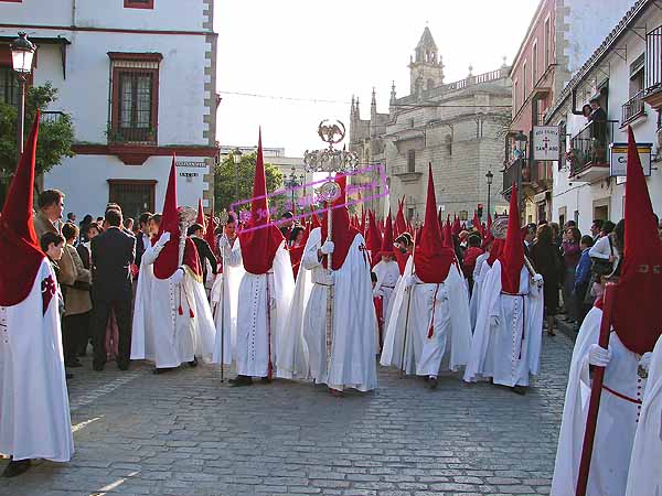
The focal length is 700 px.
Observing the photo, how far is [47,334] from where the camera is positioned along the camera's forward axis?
196 inches

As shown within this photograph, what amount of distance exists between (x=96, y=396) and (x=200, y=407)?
123 centimetres

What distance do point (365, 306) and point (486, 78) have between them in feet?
187

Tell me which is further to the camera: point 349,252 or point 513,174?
point 513,174

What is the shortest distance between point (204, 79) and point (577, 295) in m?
15.3

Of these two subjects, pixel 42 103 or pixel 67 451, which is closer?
pixel 67 451

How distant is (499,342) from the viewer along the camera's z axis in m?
8.20

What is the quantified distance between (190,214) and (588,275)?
661 centimetres

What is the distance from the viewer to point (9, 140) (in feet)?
60.2

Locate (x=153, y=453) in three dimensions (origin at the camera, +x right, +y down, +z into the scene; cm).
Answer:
(-139, 162, 552)

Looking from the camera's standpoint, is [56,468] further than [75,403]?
No

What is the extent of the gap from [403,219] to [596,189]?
8.62m

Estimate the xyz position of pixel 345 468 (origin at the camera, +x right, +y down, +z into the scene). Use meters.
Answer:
(0.11, 1.66, 5.26)

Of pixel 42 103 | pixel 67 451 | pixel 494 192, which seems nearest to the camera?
pixel 67 451

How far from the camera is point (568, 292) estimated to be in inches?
547

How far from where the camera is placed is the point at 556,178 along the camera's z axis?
26.0 meters

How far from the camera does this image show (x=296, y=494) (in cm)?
475

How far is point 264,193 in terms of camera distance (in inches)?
329

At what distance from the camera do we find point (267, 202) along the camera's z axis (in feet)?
27.9

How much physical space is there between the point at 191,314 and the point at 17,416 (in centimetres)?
422

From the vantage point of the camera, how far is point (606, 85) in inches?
697

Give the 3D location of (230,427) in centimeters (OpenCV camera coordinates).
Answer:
(-90, 161, 628)

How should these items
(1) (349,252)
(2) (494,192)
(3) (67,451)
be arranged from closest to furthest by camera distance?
(3) (67,451) < (1) (349,252) < (2) (494,192)
